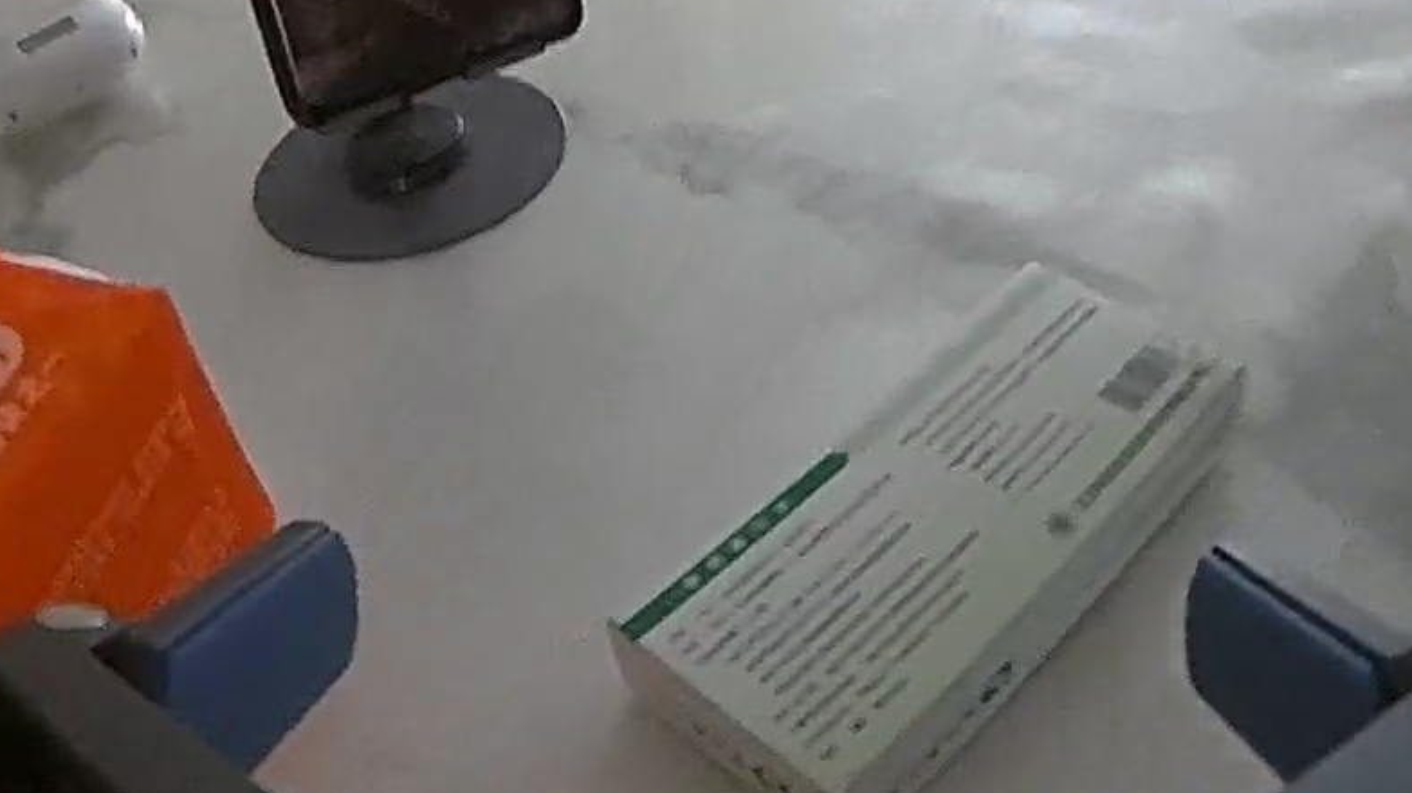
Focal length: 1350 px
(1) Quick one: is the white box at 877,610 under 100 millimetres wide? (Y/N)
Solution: Y
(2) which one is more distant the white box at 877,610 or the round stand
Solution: the round stand
